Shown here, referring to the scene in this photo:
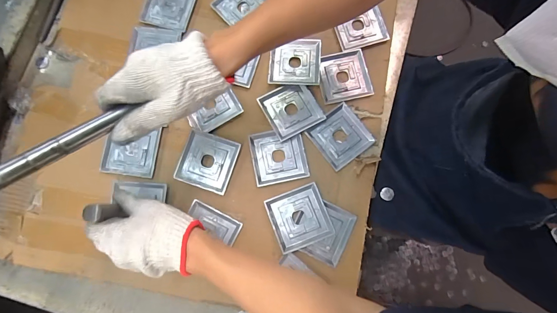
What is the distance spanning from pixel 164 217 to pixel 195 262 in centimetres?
7.3

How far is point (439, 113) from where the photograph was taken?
498mm

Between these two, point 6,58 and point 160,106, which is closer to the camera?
point 160,106

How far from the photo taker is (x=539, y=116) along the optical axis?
0.253 m

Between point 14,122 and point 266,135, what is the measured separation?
1.458 feet

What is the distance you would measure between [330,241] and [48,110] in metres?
0.533

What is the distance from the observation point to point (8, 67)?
50.2 cm

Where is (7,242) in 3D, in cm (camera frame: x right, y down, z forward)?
(-43.7, 13.9, 46.3)

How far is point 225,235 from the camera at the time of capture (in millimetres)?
465

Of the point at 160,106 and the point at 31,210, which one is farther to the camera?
the point at 31,210

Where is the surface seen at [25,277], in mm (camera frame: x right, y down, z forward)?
(-404, 194, 457)

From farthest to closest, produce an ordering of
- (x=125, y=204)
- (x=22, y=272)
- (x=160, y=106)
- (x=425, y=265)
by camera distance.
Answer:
(x=425, y=265), (x=22, y=272), (x=125, y=204), (x=160, y=106)

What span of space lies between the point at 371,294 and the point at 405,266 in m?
0.174

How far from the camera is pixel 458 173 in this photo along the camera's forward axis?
0.460 metres

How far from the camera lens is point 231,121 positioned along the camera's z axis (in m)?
0.497

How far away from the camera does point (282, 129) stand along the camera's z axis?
0.491 meters

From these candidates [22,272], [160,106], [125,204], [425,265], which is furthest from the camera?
[425,265]

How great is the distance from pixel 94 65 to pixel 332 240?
20.79 inches

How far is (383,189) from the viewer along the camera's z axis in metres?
0.525

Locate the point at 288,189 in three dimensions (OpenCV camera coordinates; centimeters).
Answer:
(1.7, 5.5, 48.1)

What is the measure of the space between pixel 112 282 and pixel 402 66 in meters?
0.608

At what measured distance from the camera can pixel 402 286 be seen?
1115 millimetres
